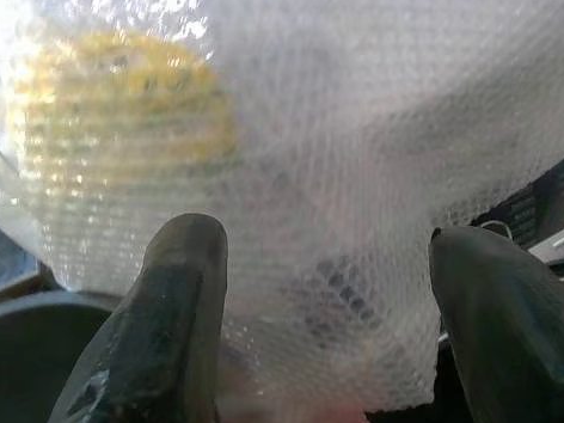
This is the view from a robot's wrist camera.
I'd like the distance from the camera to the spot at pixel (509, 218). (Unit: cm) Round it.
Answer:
39 cm
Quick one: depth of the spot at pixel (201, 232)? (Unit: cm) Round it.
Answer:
9 cm
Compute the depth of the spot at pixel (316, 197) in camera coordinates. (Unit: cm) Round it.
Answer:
19 cm
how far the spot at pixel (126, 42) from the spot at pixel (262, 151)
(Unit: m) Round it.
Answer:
0.06 m
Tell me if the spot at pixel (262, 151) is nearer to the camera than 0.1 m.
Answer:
no
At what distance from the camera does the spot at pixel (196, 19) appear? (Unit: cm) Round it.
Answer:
15 cm
